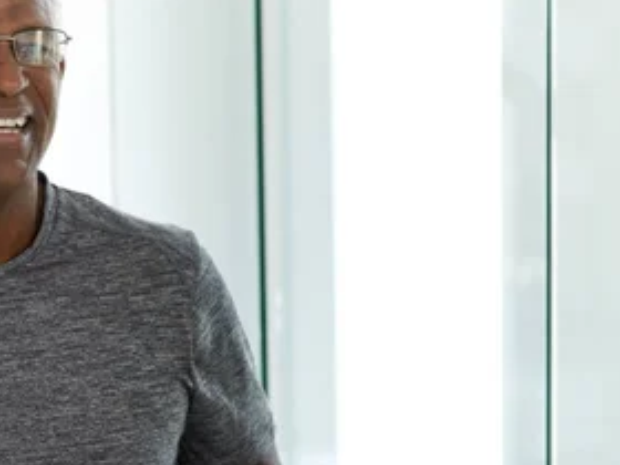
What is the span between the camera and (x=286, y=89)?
1773mm

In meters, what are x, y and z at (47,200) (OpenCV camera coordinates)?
(-0.22, -0.03, 1.41)

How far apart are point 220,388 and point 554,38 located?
777 millimetres

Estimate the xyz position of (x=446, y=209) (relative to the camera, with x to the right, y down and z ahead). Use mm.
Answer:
(159, -27, 1924)

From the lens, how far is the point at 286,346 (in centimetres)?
179

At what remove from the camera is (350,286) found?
1846 mm

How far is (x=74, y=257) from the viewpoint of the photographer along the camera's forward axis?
1.39 m

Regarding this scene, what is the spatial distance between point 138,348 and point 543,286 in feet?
2.54

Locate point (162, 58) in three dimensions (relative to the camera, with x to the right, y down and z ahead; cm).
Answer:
(-15, -18, 169)

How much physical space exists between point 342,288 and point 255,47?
29 centimetres

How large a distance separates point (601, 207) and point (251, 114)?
0.54m

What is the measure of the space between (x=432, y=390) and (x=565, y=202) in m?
0.30

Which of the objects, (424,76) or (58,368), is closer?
(58,368)

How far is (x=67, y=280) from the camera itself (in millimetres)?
1378

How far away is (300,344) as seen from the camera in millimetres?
1801

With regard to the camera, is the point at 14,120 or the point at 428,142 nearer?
the point at 14,120

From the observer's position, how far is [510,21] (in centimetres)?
196

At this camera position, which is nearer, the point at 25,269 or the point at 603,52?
the point at 25,269

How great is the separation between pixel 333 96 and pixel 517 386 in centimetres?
45

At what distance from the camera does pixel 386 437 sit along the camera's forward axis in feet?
6.20

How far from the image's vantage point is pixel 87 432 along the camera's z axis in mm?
1353
